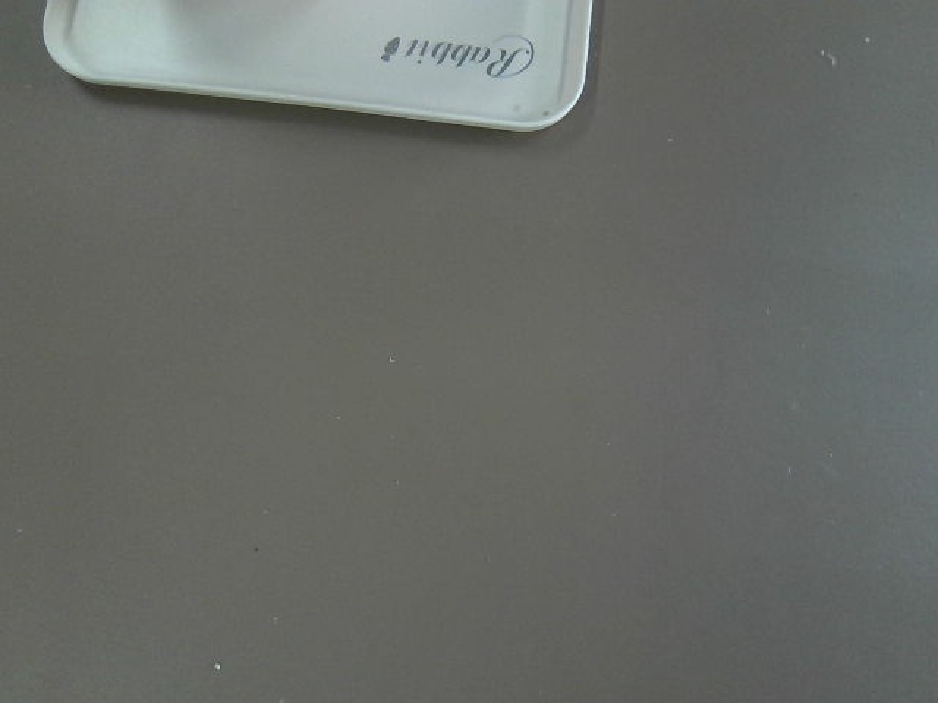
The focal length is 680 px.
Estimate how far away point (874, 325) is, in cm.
38.1
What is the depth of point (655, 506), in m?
0.364
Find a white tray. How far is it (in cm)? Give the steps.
Position in the image: (323, 60)
Edges: (59, 65), (586, 65)
Span in the image = 586 - 59 = 527 px
True span ≈ 29.9 cm
Depth = focal length * true span / span in the image = 680 * 29.9 / 527 = 38.6 cm
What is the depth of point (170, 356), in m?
0.370
